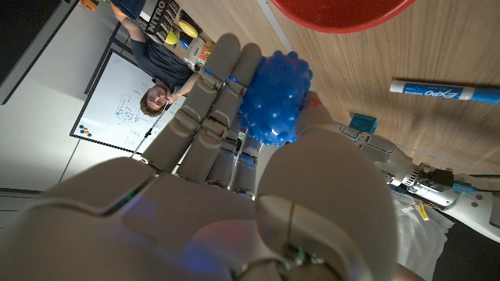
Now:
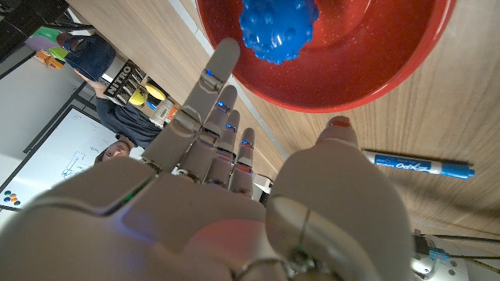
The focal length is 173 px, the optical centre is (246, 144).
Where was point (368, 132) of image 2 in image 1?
[401, 58]
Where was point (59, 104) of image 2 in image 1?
[101, 48]
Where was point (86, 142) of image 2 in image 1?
[129, 85]
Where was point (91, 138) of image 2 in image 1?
[133, 82]
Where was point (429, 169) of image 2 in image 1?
[459, 95]
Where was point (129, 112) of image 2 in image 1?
[161, 55]
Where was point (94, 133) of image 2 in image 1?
[135, 76]
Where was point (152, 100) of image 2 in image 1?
[185, 38]
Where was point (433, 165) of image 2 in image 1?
[465, 90]
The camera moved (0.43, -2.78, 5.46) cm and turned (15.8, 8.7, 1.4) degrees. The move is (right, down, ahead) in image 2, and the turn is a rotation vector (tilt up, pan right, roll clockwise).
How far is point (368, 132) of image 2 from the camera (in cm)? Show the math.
Match in image 1: (401, 58)
Lens distortion: small, but non-square pixels can throw off triangulation
Depth ≈ 25.3 cm
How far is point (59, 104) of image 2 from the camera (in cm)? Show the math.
Match in image 1: (101, 48)
Lens distortion: small, but non-square pixels can throw off triangulation
Depth ≈ 144.2 cm
